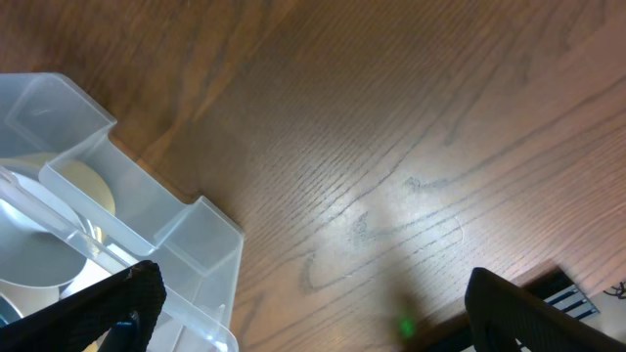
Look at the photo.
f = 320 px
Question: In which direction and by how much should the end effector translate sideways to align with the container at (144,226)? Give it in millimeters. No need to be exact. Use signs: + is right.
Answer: -177

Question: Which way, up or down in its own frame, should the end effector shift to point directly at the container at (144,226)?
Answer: down

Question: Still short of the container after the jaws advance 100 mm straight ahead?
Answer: Yes

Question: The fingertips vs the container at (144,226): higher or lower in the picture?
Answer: Lower

